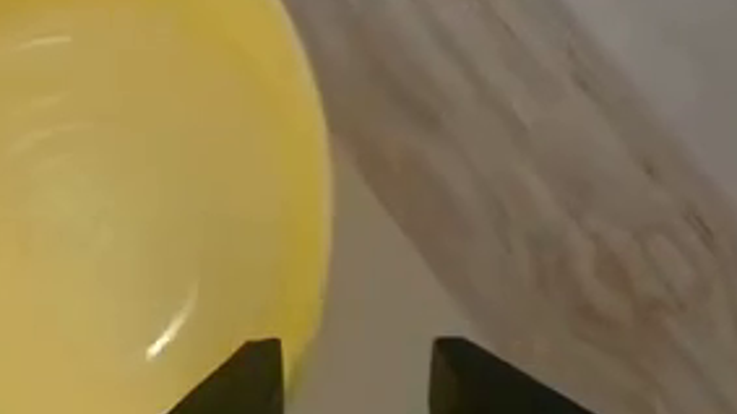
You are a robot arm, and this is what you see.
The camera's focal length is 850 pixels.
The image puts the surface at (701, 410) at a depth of 0.142 m.
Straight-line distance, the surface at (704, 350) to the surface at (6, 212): 0.123 m.
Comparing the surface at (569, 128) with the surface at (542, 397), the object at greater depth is the surface at (569, 128).
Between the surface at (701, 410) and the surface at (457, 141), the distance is 0.060 m.
